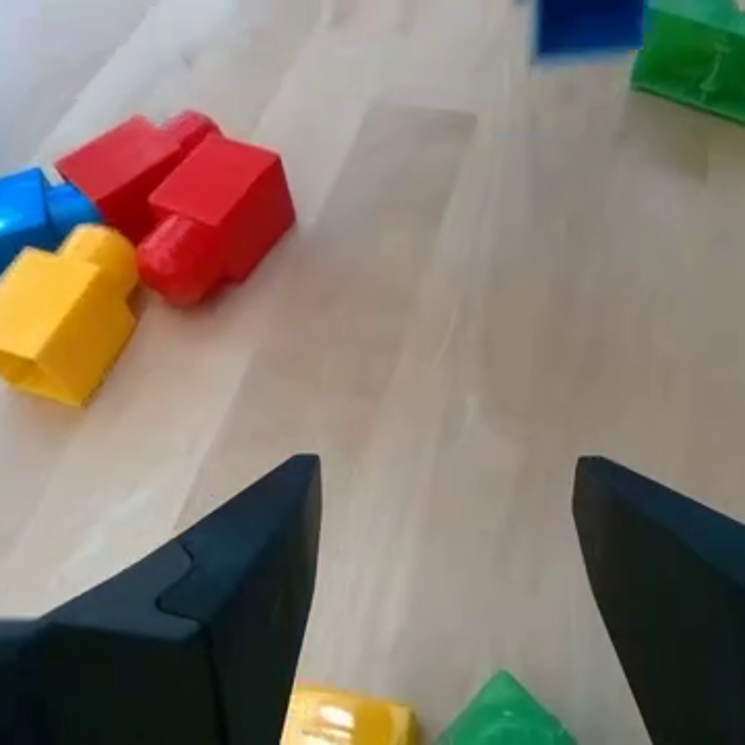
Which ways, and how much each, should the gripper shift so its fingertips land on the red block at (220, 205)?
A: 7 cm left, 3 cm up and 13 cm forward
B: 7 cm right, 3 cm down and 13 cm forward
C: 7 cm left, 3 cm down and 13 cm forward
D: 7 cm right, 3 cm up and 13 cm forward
A
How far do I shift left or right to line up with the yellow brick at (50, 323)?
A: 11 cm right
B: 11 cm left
B
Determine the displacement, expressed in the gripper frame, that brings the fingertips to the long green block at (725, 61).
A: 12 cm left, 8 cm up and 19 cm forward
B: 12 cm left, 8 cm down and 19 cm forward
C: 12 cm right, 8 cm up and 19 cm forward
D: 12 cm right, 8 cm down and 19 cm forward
C
